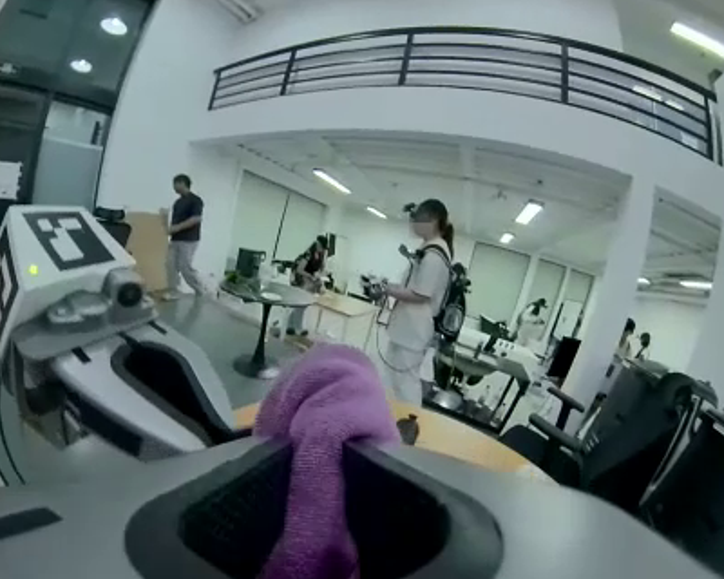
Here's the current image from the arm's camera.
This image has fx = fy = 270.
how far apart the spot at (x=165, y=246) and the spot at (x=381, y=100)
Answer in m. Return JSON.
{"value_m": 3.46}
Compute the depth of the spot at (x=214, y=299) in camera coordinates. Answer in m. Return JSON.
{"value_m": 4.04}
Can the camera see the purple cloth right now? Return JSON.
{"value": true}
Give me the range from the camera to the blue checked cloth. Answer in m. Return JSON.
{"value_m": null}
